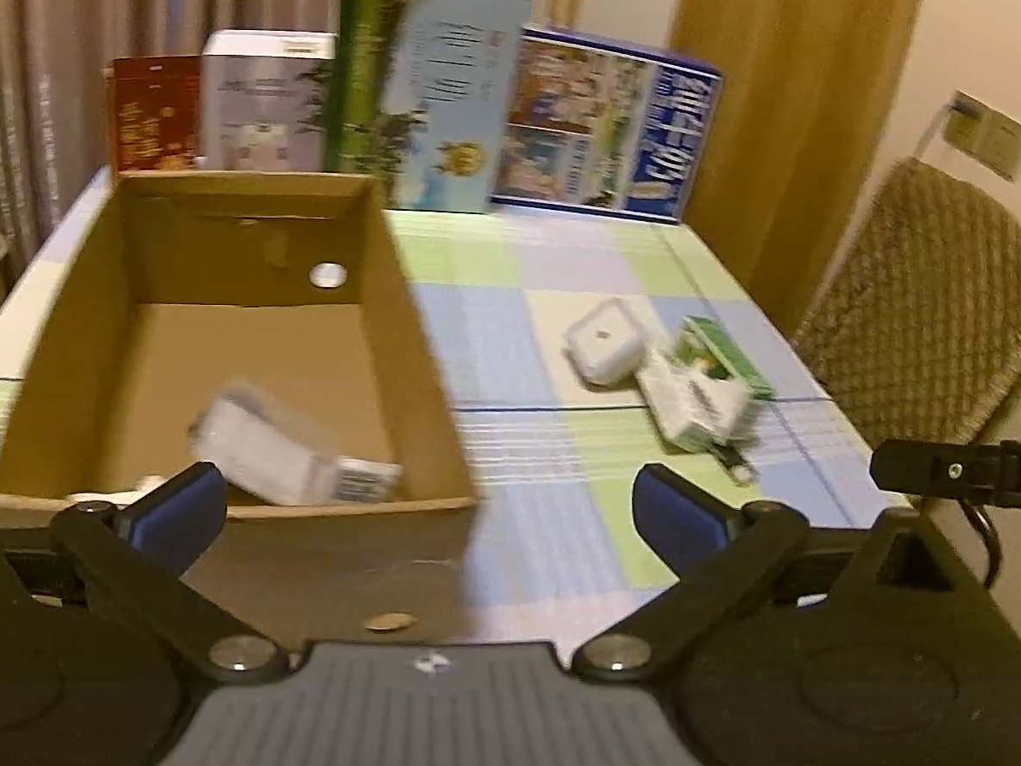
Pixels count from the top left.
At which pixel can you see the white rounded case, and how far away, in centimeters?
[606, 341], 52.4 cm
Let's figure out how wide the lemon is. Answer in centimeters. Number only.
Can't see any lemon
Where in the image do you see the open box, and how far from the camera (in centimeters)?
[242, 328], 52.6 cm
